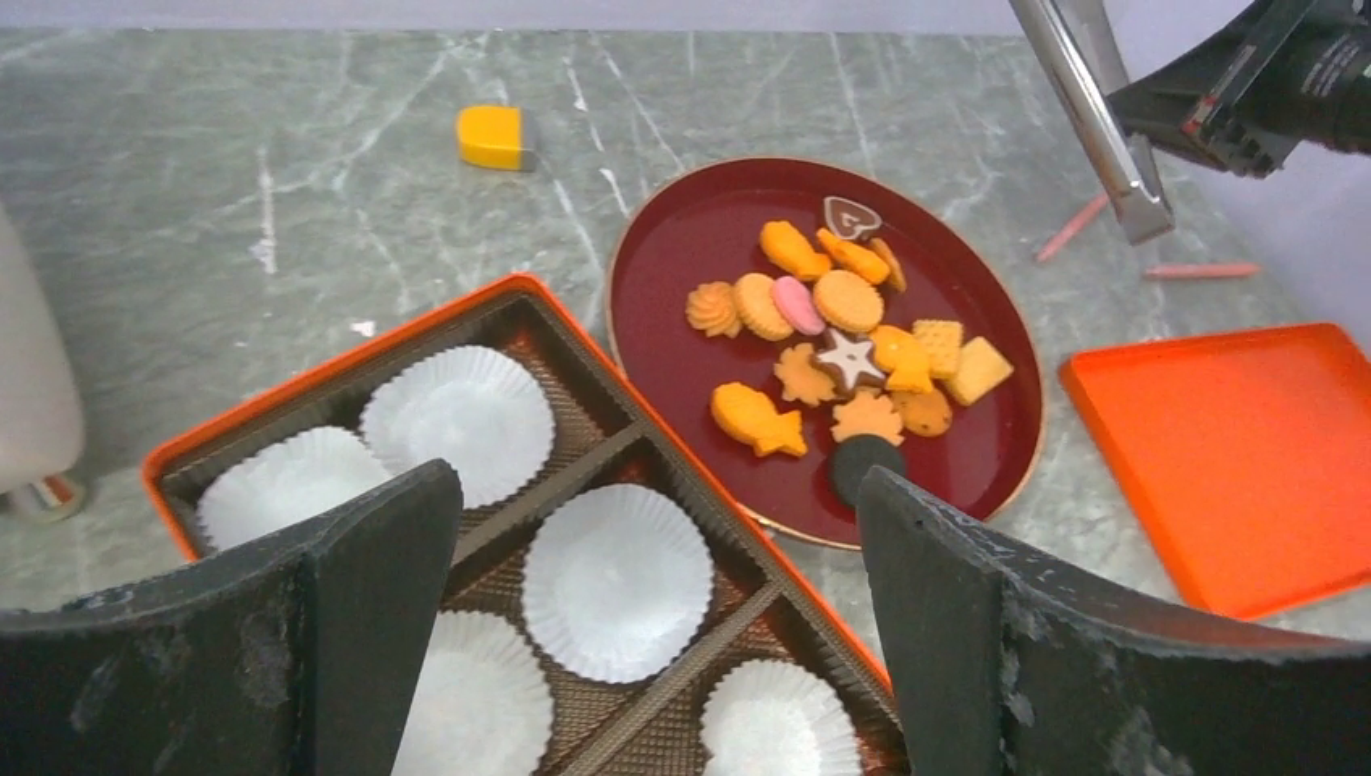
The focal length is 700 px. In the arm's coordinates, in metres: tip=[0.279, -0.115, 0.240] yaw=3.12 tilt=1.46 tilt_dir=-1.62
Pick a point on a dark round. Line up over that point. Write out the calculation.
Dark round: pixel (864, 451)
Spot straight below the gripper: (563, 667)
Error right in the picture ≈ 0.162 m
Error up in the picture ≈ 0.128 m
Picture right, in the arm's axes = (cos(yaw), sin(yaw)) = (cos(3.12), sin(3.12)) = (-1.000, 0.022)
Picture up, in the arm's axes = (-sin(yaw), cos(yaw)) = (-0.022, -1.000)
Move = error right · picture right + error up · picture up = 0.162 · (-1.000, 0.022) + 0.128 · (-0.022, -1.000) = (-0.165, -0.124) m
Goal = tip + move = (0.279, -0.115) + (-0.165, -0.124) = (0.114, -0.239) m
Length of the move = √((-0.165)² + (-0.124)²) = 0.206 m
Lined up to begin with (within 0.02 m)? 0.206 ≥ 0.02, so no
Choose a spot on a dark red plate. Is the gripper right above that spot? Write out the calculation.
Dark red plate: pixel (687, 246)
Spot straight below the gripper: (563, 667)
Error right in the picture ≈ 0.058 m
Error up in the picture ≈ 0.280 m
Picture right, in the arm's axes = (cos(yaw), sin(yaw)) = (cos(3.12), sin(3.12)) = (-1.000, 0.022)
Picture up, in the arm's axes = (-sin(yaw), cos(yaw)) = (-0.022, -1.000)
Move = error right · picture right + error up · picture up = 0.058 · (-1.000, 0.022) + 0.280 · (-0.022, -1.000) = (-0.064, -0.279) m
Goal = tip + move = (0.279, -0.115) + (-0.064, -0.279) = (0.215, -0.394) m
Length of the move = √((-0.064)² + (-0.279)²) = 0.286 m
Lined up (within 0.02 m)? 0.286 ≥ 0.02, so no
